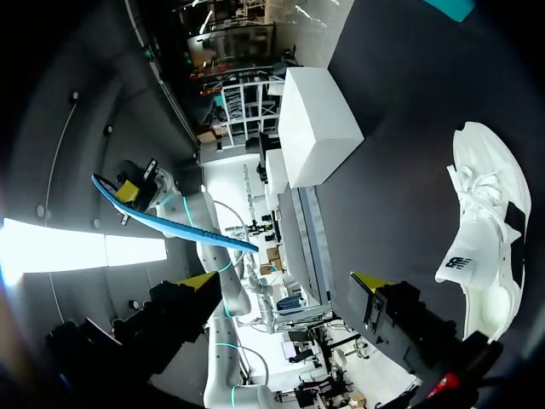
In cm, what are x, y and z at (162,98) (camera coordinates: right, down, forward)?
(-246.0, -222.3, 242.1)

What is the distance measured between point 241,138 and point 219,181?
1.353m

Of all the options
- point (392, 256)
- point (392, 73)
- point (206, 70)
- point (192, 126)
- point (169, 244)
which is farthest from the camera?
point (192, 126)

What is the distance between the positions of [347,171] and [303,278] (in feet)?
4.341

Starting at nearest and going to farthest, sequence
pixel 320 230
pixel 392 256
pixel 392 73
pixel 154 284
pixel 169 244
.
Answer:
pixel 392 73 → pixel 392 256 → pixel 320 230 → pixel 154 284 → pixel 169 244

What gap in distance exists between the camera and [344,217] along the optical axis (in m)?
0.621

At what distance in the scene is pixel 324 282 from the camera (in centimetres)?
116.0

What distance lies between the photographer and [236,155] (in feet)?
15.349

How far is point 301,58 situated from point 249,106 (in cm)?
181.5

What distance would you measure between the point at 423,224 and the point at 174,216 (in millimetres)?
584

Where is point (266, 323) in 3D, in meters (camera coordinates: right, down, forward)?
(-0.199, 1.184, 1.588)

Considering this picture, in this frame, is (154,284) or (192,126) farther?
(192,126)

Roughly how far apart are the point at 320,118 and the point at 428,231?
35.2 centimetres

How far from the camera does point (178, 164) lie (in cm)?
454.9

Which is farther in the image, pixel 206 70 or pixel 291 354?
pixel 291 354

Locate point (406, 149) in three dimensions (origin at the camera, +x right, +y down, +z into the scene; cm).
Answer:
(23.9, -11.8, 27.9)

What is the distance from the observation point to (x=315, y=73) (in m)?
0.440

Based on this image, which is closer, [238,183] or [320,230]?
[320,230]

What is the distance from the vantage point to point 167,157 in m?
3.912

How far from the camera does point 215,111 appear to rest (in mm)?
3015

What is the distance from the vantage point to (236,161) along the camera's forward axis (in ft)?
15.376

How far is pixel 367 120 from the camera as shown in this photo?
0.372 metres

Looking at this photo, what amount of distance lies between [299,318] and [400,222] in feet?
6.468
